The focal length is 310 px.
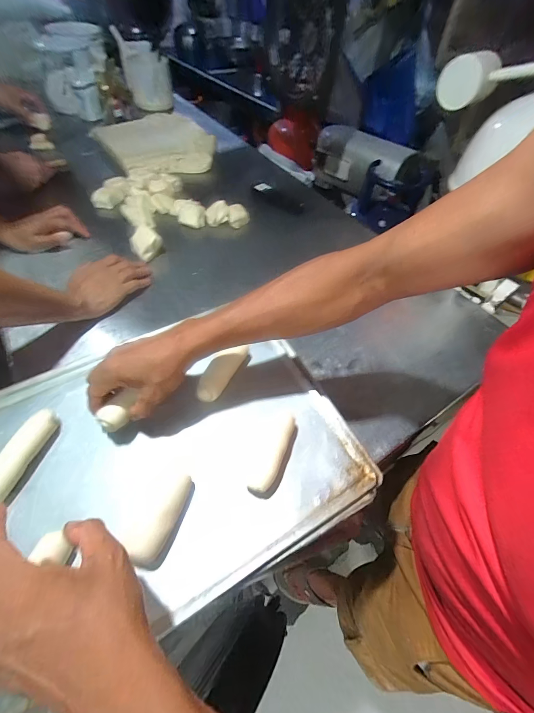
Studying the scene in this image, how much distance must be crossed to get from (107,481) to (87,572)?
16.2 cm

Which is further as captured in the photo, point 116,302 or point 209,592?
point 116,302

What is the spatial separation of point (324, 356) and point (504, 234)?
0.37 metres

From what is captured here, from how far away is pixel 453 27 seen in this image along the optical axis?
896mm

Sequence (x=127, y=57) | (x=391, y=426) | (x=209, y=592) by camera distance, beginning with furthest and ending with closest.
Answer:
1. (x=127, y=57)
2. (x=391, y=426)
3. (x=209, y=592)

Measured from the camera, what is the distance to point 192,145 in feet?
3.17

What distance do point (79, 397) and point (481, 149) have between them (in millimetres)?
917

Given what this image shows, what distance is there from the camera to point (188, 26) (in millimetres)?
1837

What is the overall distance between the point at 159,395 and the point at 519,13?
49.18 inches

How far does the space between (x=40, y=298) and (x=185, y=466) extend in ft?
1.10

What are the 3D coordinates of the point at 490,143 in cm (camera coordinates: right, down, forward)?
(48.1, -45.6, 66.8)

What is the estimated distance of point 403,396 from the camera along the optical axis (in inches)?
21.31

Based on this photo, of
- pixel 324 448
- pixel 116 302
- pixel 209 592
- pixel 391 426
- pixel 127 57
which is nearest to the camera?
pixel 209 592

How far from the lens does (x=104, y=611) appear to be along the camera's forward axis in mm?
196

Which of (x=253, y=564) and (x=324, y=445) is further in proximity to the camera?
(x=324, y=445)

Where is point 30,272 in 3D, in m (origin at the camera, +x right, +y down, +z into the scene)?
(-0.521, -0.184, 0.684)

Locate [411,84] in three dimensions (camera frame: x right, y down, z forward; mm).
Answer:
(538, -1009, 1153)

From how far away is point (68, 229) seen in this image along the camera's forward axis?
686 millimetres

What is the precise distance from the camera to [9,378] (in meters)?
0.90

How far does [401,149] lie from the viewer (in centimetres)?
128.2

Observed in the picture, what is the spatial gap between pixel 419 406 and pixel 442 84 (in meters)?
0.74

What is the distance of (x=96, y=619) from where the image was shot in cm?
19.1

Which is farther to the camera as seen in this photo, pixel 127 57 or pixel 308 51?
pixel 127 57
